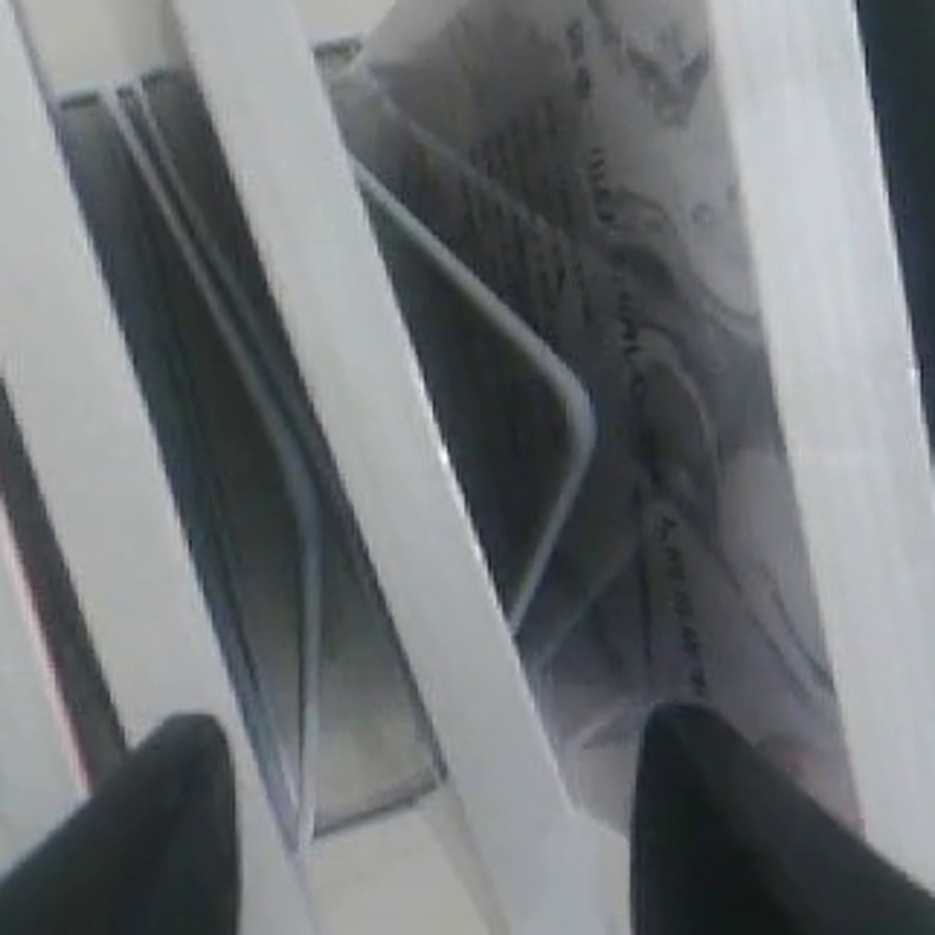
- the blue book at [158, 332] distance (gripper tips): 25cm
